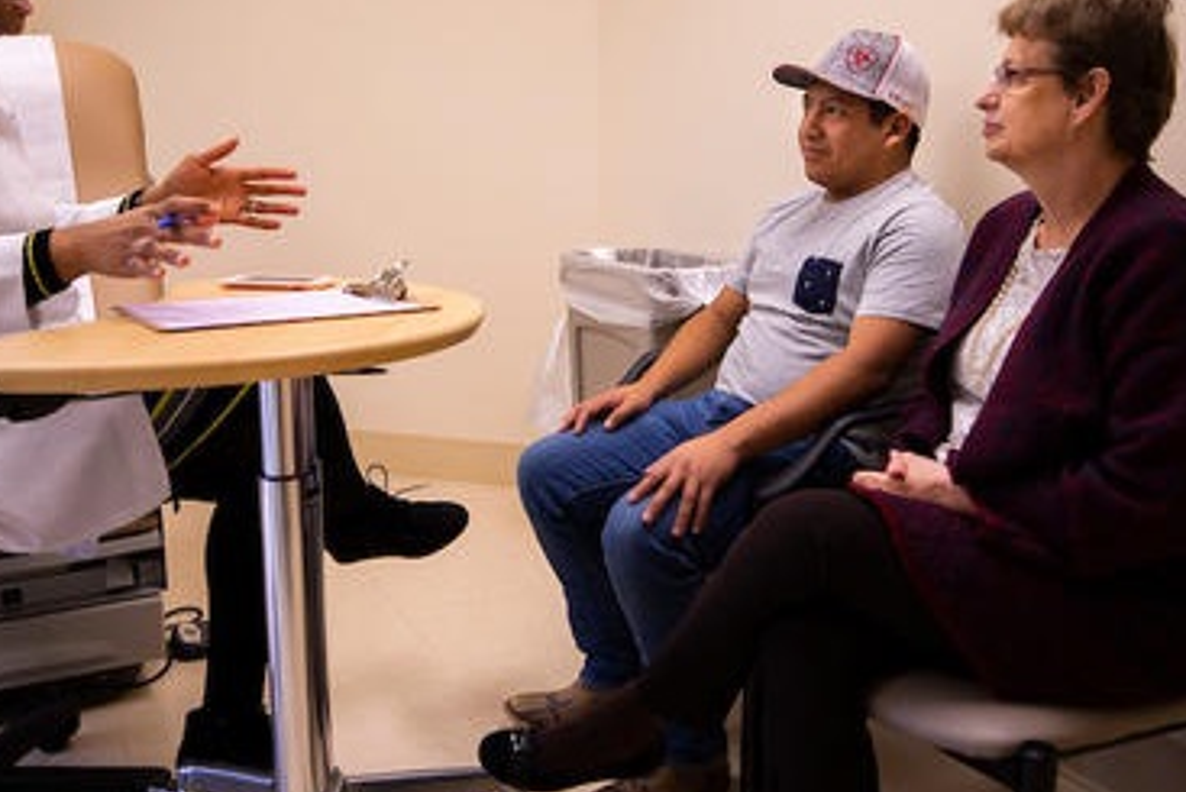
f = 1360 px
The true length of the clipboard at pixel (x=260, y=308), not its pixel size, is 0.4 meters.
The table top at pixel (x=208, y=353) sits 1.3 meters from the camera.
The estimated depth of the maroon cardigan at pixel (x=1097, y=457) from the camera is 1.4 meters.
